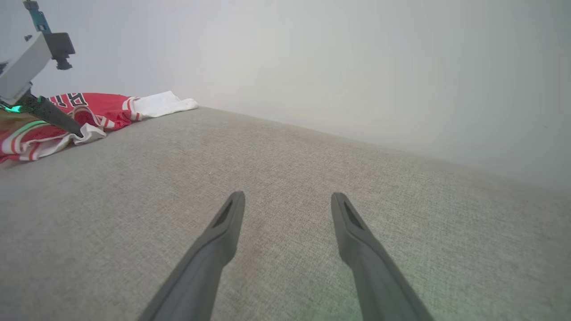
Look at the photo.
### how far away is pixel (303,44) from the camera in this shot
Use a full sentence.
In this image, the depth of pixel (303,44) is roughly 422 mm.

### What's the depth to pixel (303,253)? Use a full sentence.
The distance from the camera to pixel (303,253) is 136 mm.

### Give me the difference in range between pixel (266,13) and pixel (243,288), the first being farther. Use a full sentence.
The additional distance from the camera to pixel (266,13), beyond pixel (243,288), is 309 mm.

